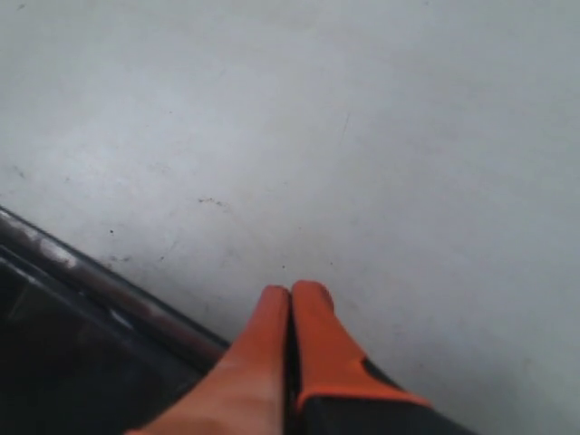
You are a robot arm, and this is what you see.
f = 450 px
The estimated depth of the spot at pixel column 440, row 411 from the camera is 17.9 cm.
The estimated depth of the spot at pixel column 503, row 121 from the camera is 20.3 cm.
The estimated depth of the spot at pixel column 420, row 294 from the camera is 19.2 cm.
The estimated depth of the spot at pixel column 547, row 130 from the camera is 19.8 cm.
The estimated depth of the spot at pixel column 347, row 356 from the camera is 8.1 cm.
